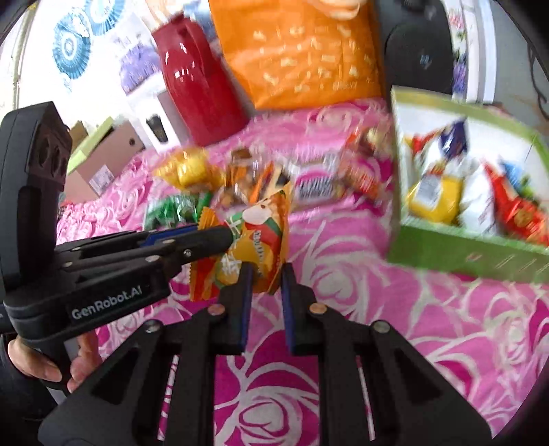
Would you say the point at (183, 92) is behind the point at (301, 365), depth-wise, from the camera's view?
yes
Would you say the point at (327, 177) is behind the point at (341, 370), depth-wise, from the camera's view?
yes
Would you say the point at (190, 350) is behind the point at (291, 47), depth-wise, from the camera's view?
no
